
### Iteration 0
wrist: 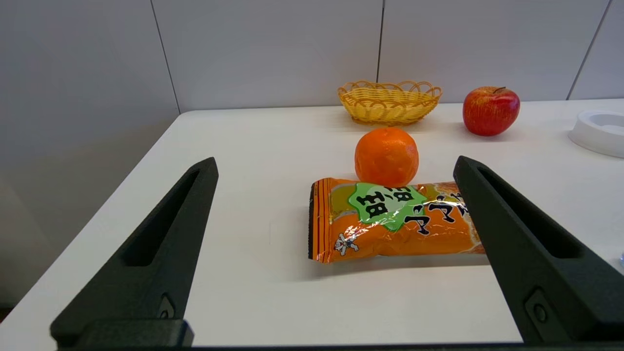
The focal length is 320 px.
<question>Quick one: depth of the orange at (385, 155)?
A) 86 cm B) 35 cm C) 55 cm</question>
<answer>B</answer>

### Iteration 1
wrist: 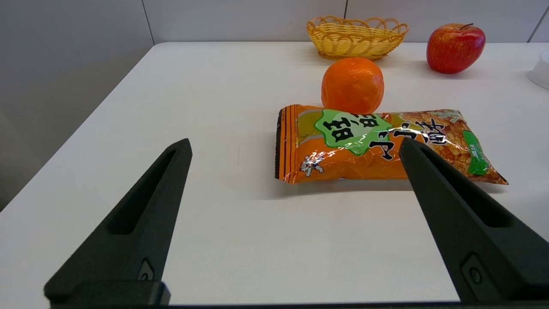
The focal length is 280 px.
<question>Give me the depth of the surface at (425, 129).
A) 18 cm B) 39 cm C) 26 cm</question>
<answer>C</answer>
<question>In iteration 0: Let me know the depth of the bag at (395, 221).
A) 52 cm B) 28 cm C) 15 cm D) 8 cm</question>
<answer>B</answer>
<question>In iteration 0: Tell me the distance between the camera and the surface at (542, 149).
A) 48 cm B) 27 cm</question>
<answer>A</answer>
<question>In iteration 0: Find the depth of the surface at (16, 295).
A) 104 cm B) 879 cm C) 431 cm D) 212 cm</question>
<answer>A</answer>
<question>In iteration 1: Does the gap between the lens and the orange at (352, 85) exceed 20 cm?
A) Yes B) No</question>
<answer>A</answer>
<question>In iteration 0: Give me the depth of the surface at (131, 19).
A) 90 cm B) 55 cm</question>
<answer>B</answer>
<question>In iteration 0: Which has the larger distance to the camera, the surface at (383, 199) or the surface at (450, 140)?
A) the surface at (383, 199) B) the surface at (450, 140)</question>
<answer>B</answer>
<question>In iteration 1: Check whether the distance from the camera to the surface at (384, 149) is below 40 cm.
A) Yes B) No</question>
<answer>A</answer>
